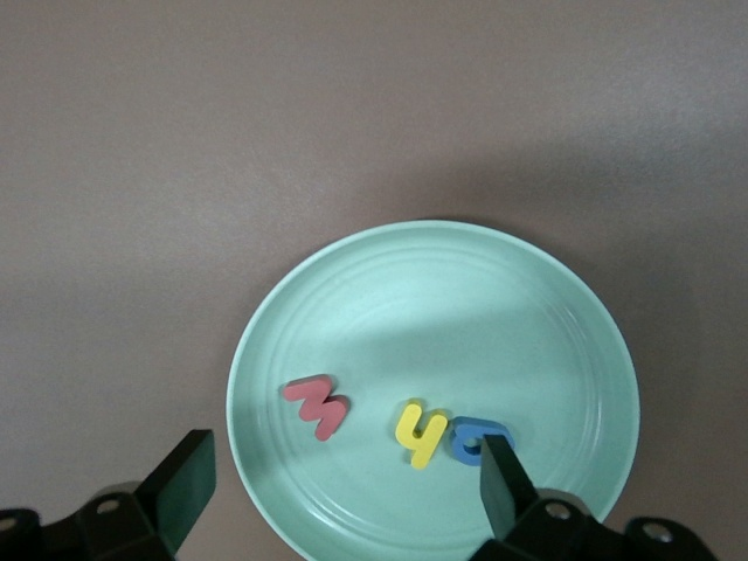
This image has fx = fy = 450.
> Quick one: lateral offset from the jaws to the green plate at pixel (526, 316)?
right: 8.5 cm
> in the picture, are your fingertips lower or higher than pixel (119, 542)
higher
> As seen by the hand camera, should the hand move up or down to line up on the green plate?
up
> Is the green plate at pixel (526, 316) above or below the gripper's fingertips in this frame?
above
